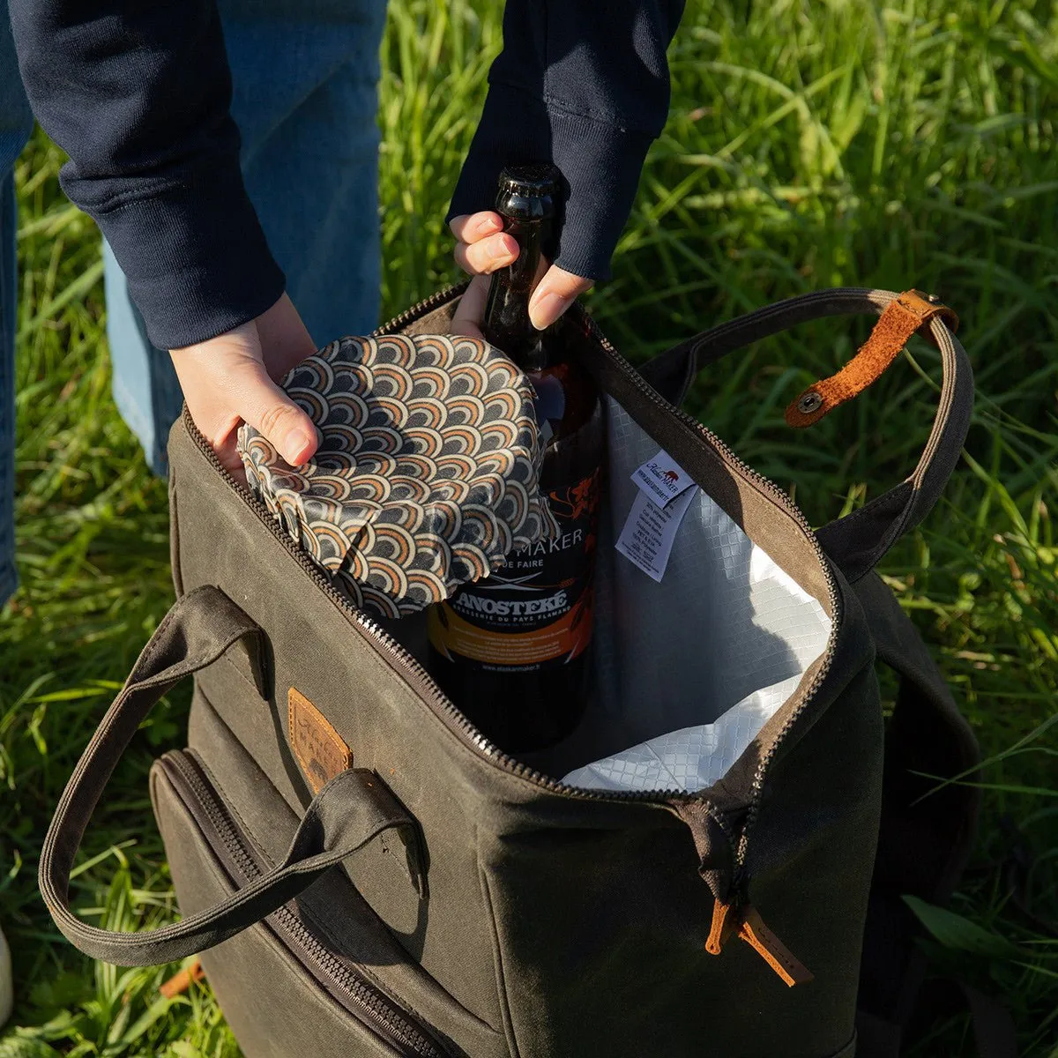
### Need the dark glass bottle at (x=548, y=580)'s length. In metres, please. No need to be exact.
I'd guess 0.28m.

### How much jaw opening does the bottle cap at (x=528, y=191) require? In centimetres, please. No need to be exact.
Maybe 3cm.

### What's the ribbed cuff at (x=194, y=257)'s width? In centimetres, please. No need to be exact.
Something like 7cm.

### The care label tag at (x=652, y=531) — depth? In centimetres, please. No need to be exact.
It's about 92cm away.

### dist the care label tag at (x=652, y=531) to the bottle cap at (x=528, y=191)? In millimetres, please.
My estimate is 174mm.

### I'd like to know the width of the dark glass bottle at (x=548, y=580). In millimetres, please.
Just about 84mm.

